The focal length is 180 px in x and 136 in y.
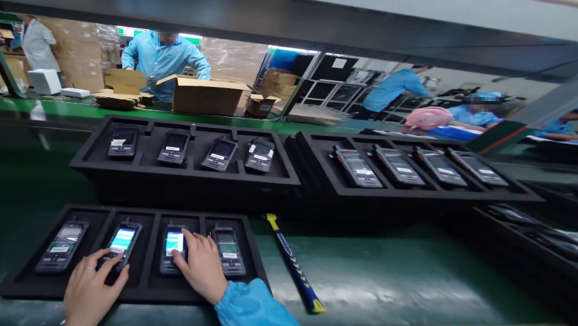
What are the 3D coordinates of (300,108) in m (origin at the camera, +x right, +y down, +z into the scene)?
(0.113, -0.637, 1.797)

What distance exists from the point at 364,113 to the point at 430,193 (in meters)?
4.530

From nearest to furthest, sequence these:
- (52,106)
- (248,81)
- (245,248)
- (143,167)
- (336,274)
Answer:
(143,167) → (245,248) → (336,274) → (52,106) → (248,81)

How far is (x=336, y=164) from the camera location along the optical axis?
1.793 feet

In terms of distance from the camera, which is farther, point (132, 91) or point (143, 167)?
point (132, 91)

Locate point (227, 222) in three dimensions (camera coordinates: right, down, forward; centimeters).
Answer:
(-15.0, 21.3, 49.4)

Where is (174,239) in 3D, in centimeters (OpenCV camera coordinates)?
(-24.0, 24.2, 37.9)

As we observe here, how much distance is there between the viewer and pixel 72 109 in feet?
2.558

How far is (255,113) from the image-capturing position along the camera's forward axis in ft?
5.196

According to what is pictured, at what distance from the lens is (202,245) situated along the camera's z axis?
38.1 centimetres

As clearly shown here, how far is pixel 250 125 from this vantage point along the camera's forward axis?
1.594 m

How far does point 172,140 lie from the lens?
363 mm

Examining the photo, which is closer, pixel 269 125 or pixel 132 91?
pixel 132 91

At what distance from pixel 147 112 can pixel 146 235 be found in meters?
1.182

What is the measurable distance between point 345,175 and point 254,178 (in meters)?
0.209

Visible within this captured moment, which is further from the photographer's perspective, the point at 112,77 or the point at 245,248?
the point at 112,77

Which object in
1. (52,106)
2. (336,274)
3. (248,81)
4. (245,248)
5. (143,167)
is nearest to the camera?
(143,167)

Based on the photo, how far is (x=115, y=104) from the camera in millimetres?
815

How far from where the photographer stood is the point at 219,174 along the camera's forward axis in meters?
0.380

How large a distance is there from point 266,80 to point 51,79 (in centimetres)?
398.1

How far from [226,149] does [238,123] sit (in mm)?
1135

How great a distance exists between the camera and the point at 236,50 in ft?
9.236

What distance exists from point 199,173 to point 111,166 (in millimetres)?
186
